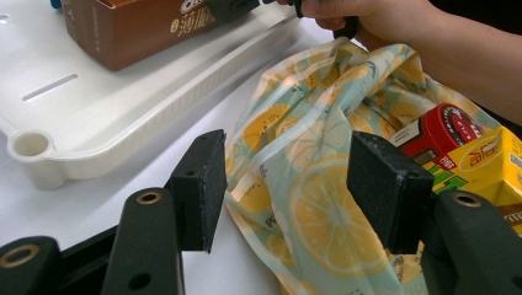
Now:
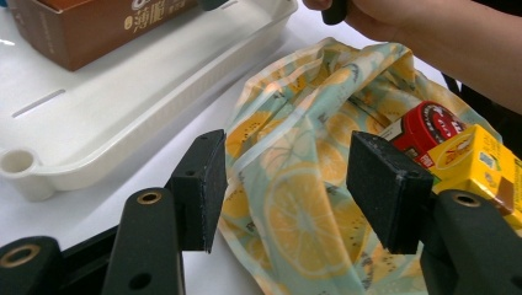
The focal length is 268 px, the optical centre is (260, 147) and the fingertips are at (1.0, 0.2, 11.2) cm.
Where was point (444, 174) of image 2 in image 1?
[471, 176]
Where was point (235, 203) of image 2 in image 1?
[254, 197]
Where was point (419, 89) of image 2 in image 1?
[429, 92]
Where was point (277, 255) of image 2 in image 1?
[302, 251]
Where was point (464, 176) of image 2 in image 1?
[496, 178]
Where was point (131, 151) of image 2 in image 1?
[146, 141]
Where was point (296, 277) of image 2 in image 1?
[324, 274]
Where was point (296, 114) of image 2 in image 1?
[317, 108]
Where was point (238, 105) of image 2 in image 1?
[254, 97]
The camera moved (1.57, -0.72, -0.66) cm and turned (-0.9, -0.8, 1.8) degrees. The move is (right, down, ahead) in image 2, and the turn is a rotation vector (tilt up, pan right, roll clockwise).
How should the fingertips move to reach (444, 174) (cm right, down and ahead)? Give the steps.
In image 1: (471, 176)
Lens distortion: small
Without the rotation = (471, 176) rotated by (0.9, 0.8, -1.8) degrees = (478, 165)
Shift in x = 478 - 444 = 34 px
Pixels from centre = 478 - 260 = 218 px
Depth = (focal length * move right - pixels from centre * move ahead) / shift = (268 * 1.57 - 218 * (-0.66)) / 34 = (420.76 - (-143.88)) / 34 = 564.64 / 34 = 16.6 cm
Right of the camera = (x - centre x) * depth / focal length = (444 - 260) * 16.6 / 268 = 11.4 cm
Down from the camera = (y - centre y) * depth / focal length = (174 - 147) * 16.6 / 268 = 1.7 cm
Offset = (right, down, depth) - fingertips = (11.4, 1.7, 16.6) - (1.0, 0.2, 11.2) = (10.4, 1.5, 5.4) cm
Is that point where the fingertips would close? no
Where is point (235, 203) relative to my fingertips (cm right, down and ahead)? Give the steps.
In image 1: (254, 197)
Lens distortion: small
Without the rotation = (254, 197) rotated by (0.9, 0.8, -1.8) degrees = (259, 193)
Shift in x = 259 - 235 = 24 px
Pixels from centre = 259 - 260 = -1 px
Depth = (focal length * move right - pixels from centre * move ahead) / shift = (268 * 1.57 - (-1) * (-0.66)) / 24 = (420.76 - 0.66) / 24 = 420.1 / 24 = 17.5 cm
Right of the camera = (x - centre x) * depth / focal length = (235 - 260) * 17.5 / 268 = -1.6 cm
Down from the camera = (y - centre y) * depth / focal length = (203 - 147) * 17.5 / 268 = 3.7 cm
Offset = (right, down, depth) - fingertips = (-1.6, 3.7, 17.5) - (1.0, 0.2, 11.2) = (-2.6, 3.5, 6.3) cm
Is that point where the fingertips would close? no
